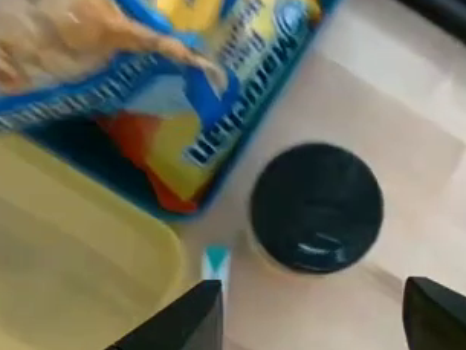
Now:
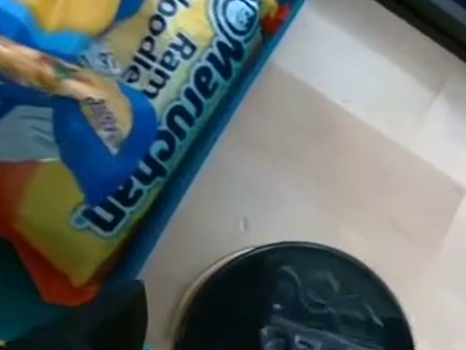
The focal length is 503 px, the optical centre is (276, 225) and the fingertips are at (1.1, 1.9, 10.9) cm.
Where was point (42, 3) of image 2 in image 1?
[174, 17]
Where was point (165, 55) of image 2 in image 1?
[244, 47]
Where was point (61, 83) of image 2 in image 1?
[195, 59]
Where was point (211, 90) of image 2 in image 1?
[273, 70]
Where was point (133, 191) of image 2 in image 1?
[220, 136]
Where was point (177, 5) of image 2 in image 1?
[252, 14]
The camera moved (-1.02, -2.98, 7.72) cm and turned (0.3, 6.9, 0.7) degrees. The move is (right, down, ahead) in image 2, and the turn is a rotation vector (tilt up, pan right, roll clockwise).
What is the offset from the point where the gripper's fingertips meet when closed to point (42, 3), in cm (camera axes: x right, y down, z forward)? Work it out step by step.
Same point in image 1: (174, 17)
Lens distortion: small
Without the rotation = (174, 17) rotated by (-0.3, -6.9, -0.7) degrees = (107, 15)
Disparity in x = 107 − 42 = 65 px
Pixels from centre = 107 − 276 = -169 px
Depth = (focal length × move right − pixels from centre × move ahead) / disparity = (503 × (-1.02) − (-169) × 7.72) / 65 = (-513.06 − (-1304.68)) / 65 = 791.62 / 65 = 12.2 cm
Right of the camera = (x − centre x) × depth / focal length = (42 − 276) × 12.2 / 503 = -5.7 cm
Down from the camera = (y − centre y) × depth / focal length = (3 − 225) × 12.2 / 503 = -5.4 cm
From the fingertips = (right, down, depth) − fingertips = (-5.7, -5.4, 12.2) − (1.1, 1.9, 10.9) = (-6.8, -7.3, 1.3) cm
Is that point where the fingertips would close? no
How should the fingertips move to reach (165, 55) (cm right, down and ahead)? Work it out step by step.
Same point in image 1: (244, 47)
Lens distortion: small
Without the rotation = (244, 47) rotated by (-0.3, -6.9, -0.7) degrees = (180, 48)
Disparity in x = 180 − 165 = 15 px
Pixels from centre = 180 − 276 = -96 px
Depth = (focal length × move right − pixels from centre × move ahead) / disparity = (503 × (-1.02) − (-96) × 7.72) / 15 = (-513.06 − (-741.12)) / 15 = 228.06 / 15 = 15.2 cm
Right of the camera = (x − centre x) × depth / focal length = (165 − 276) × 15.2 / 503 = -3.4 cm
Down from the camera = (y − centre y) × depth / focal length = (55 − 225) × 15.2 / 503 = -5.1 cm
From the fingertips = (right, down, depth) − fingertips = (-3.4, -5.1, 15.2) − (1.1, 1.9, 10.9) = (-4.5, -7.0, 4.3) cm
Is that point where the fingertips would close? no
